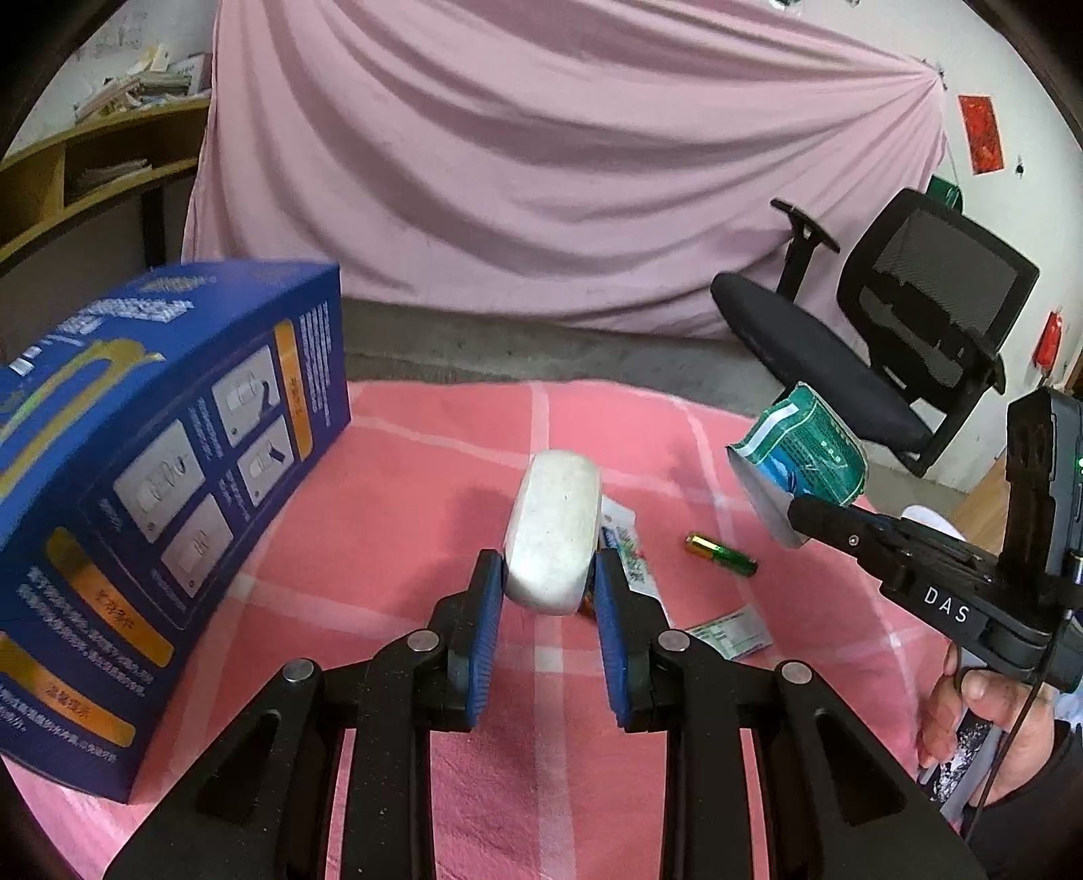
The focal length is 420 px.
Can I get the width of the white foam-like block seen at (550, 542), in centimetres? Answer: Just about 2.7 cm.
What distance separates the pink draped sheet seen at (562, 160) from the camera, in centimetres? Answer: It's 69.6 cm away.
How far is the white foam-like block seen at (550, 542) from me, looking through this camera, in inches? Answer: I'd estimate 4.6 in.
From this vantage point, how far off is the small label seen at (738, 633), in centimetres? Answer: About 15.4 cm.
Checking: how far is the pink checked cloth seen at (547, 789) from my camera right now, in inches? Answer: Looks like 3.6 in.
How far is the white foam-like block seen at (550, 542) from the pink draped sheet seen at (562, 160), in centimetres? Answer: I'd say 85.8 cm.
